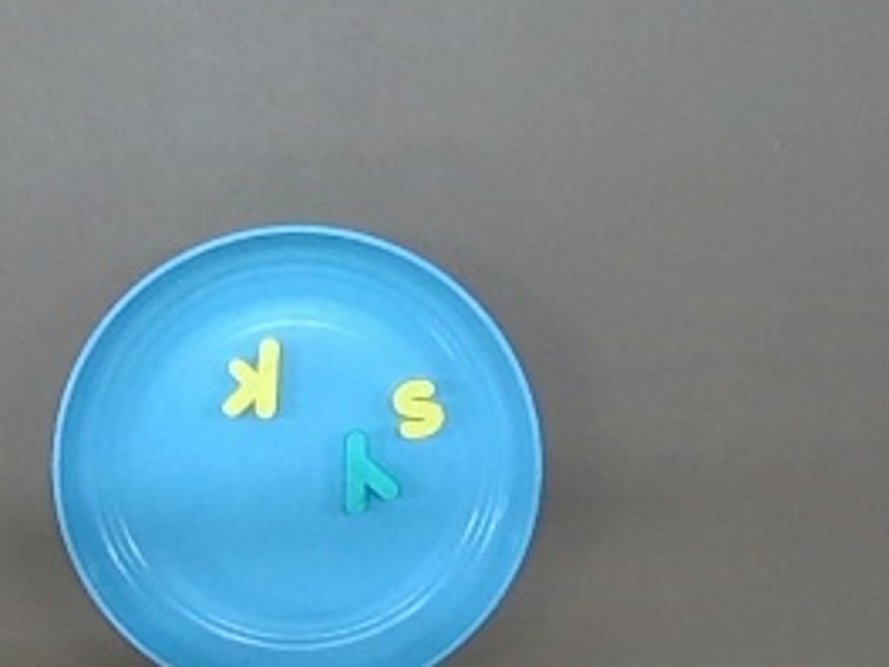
Edge to edge, the blue plate at pixel (298, 439) spans 19.7 cm.
The z-distance from the camera to the blue plate at pixel (298, 439) is 54.5 cm.
